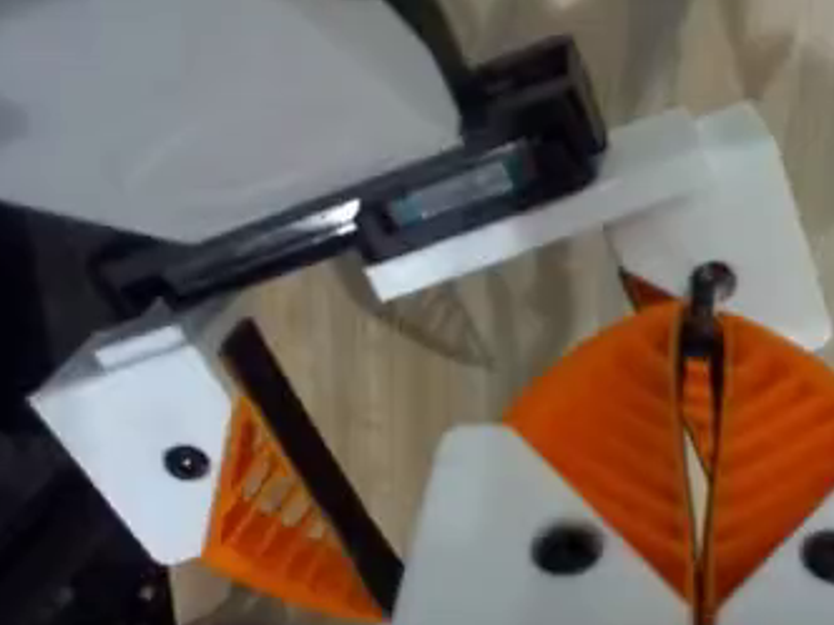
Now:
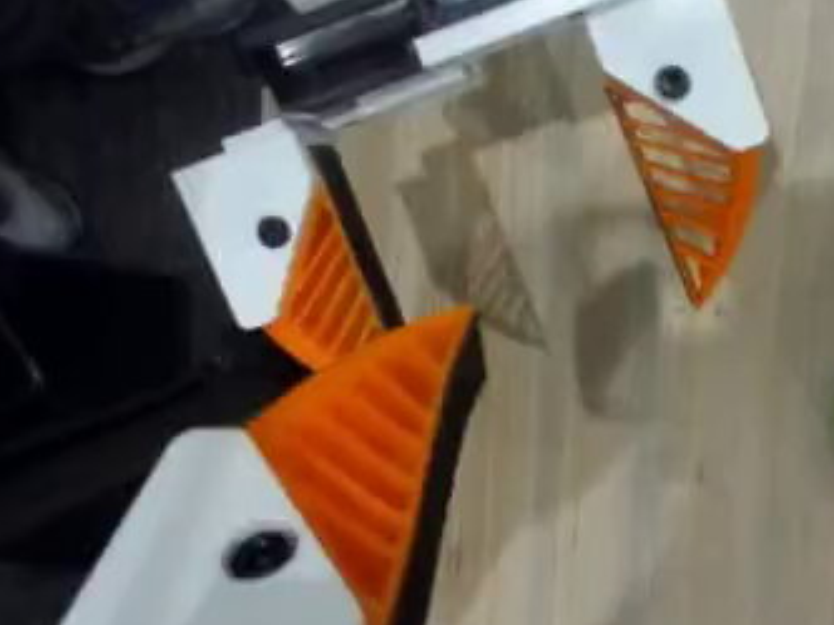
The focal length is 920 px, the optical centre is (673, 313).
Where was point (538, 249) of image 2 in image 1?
hidden
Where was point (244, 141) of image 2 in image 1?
[131, 362]
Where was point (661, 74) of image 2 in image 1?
[699, 269]
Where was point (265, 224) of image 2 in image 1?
[173, 454]
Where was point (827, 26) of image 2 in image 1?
[831, 8]
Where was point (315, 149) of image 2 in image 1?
[227, 349]
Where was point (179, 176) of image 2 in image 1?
[41, 404]
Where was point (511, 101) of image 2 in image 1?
hidden
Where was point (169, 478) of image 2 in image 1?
on the gripper
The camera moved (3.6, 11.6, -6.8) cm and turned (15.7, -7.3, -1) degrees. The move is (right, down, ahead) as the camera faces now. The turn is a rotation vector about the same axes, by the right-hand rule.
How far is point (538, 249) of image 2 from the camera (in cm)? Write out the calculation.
Same point in image 1: hidden, so can't triangulate
Depth by eye ≈ 46.0 cm
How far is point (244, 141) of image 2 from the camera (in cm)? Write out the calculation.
Same point in image 1: (131, 362)
Lens distortion: small
Without the rotation = (131, 362) rotated by (-15.7, 7.3, 1) degrees = (254, 605)
Disparity in y = 605 - 141 = 464 px
Pixels from centre = 605 - 313 = 292 px
Depth = (focal length × move down - pixels from centre × move ahead) / disparity = (920 × 11.6 - 292 × (-6.8)) / 464 = (10672 - (-1985.6)) / 464 = 12657.6 / 464 = 27.3 cm
